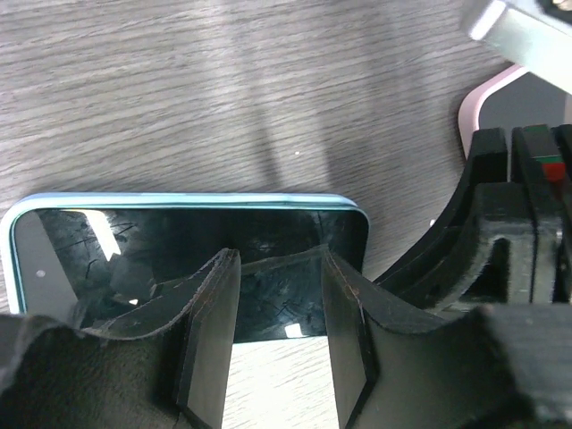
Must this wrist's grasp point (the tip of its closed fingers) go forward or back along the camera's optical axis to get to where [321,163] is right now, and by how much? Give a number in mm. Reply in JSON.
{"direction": "forward", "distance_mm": 20}

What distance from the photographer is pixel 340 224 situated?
167 mm

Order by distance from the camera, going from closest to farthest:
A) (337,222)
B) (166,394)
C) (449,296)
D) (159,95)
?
(166,394) → (449,296) → (159,95) → (337,222)

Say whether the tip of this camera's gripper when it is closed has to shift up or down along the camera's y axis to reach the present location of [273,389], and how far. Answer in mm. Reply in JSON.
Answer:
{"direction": "down", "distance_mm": 82}

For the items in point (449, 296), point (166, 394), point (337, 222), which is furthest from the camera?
point (337, 222)

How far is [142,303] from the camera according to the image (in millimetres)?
152

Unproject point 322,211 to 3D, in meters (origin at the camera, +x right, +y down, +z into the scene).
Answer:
(0.016, -0.002, 0.162)

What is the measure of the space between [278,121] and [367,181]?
57 millimetres

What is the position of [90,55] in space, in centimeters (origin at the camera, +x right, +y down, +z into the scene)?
(-7.2, -5.9, 12.7)

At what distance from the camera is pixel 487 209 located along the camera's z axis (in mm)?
98

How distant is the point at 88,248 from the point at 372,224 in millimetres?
135

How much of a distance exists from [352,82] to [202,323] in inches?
5.07

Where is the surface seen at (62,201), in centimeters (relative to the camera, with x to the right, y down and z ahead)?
(-8.5, -0.6, 13.1)

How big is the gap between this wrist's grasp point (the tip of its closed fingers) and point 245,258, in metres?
0.020

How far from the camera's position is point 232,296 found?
129mm

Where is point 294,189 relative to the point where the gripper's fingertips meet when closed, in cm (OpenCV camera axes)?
(0.7, -3.1, 2.0)

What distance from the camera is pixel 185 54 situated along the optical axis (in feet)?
0.448

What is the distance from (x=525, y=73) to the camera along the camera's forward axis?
17.8 centimetres

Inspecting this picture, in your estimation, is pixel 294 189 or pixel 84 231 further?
pixel 294 189

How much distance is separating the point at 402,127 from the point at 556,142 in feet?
0.241

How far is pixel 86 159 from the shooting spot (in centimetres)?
13.7

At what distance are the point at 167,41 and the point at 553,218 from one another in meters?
0.140

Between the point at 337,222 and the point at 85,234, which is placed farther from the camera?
the point at 337,222

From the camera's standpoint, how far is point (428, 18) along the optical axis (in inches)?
6.48

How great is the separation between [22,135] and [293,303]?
13.4cm

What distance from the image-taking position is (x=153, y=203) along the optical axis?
0.142m

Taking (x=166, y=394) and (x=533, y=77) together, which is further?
(x=533, y=77)
